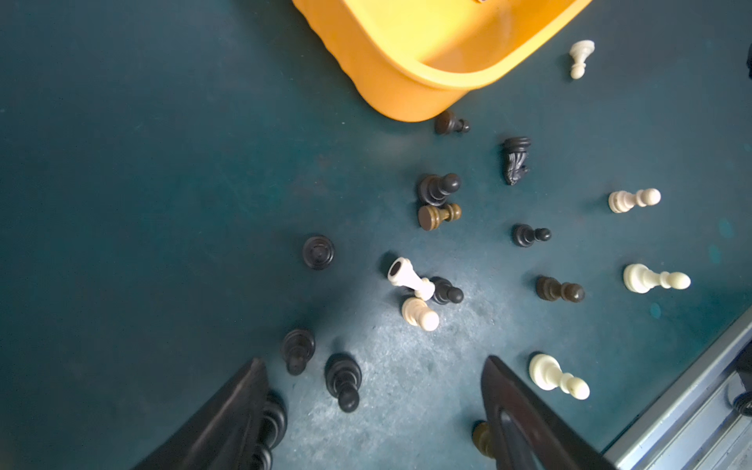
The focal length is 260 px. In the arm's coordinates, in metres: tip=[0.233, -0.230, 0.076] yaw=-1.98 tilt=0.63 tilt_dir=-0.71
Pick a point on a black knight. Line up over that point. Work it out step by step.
Black knight: at (516, 160)
Spot straight below the gripper: (349, 332)
Error right in the picture: about 0.115 m
Error up in the picture: about 0.107 m
Picture right, in the arm's axes = (cos(yaw), sin(yaw)) = (cos(-1.98), sin(-1.98)) = (-0.398, -0.917)
Picture up, in the arm's axes = (-sin(yaw), cos(yaw)) = (0.917, -0.398)
Move = error right * picture right + error up * picture up = 0.115 * (-0.398, -0.917) + 0.107 * (0.917, -0.398) = (0.052, -0.148) m
Target = tip + move = (0.233, -0.230) + (0.052, -0.148) = (0.285, -0.378) m
Length of the move = sqrt(0.052^2 + (-0.148)^2) = 0.157 m
Lined up to begin with (within 0.02 m)? 0.157 >= 0.02, so no
